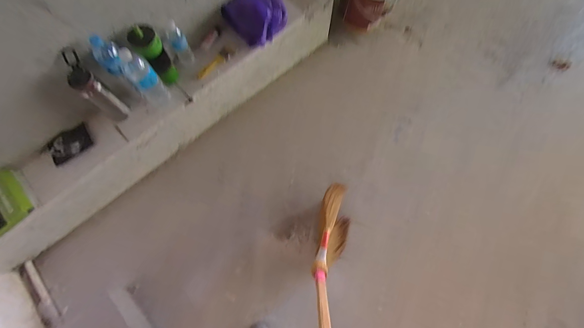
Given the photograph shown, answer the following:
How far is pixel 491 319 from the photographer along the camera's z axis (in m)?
1.04

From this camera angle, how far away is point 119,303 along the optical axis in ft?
3.31

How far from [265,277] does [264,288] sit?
0.04 metres

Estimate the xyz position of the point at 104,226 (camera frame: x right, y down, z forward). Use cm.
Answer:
(-76.7, 25.6, 110.9)

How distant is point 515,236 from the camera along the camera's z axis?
3.596 ft

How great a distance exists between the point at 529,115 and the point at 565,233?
21.45 inches

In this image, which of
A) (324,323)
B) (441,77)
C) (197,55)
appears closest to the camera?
(324,323)

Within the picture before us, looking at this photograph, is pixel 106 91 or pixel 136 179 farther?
pixel 136 179

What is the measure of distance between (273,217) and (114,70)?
0.77 m

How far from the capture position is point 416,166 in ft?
4.03

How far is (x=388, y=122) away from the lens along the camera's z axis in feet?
4.13

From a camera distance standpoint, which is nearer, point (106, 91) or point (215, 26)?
point (106, 91)

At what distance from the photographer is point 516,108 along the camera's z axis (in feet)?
4.24

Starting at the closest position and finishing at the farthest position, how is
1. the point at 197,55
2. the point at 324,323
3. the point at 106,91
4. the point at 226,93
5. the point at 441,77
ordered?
the point at 324,323
the point at 106,91
the point at 197,55
the point at 226,93
the point at 441,77

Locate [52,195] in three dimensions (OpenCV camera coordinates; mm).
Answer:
(-780, 103, 879)

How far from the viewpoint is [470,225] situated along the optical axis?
1117 mm

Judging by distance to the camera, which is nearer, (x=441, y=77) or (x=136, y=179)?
(x=136, y=179)

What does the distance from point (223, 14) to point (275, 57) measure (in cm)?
26.4

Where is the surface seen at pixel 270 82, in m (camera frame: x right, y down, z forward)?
(-0.103, -0.393, 1.301)

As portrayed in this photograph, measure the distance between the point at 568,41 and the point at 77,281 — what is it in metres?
2.55

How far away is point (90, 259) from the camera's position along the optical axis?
3.519 feet

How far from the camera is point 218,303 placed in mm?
1040

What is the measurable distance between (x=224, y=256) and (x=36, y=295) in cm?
66.8
